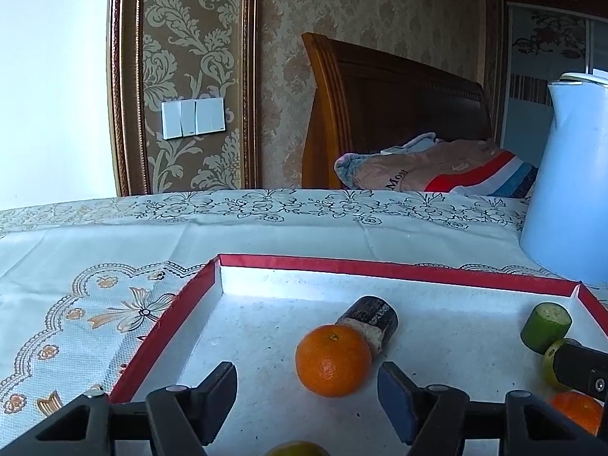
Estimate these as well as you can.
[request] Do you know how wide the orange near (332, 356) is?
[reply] Close to 42 mm.
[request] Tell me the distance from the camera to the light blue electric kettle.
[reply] Close to 311 mm.
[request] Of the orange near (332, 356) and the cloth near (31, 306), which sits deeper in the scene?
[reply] The cloth is the farther one.
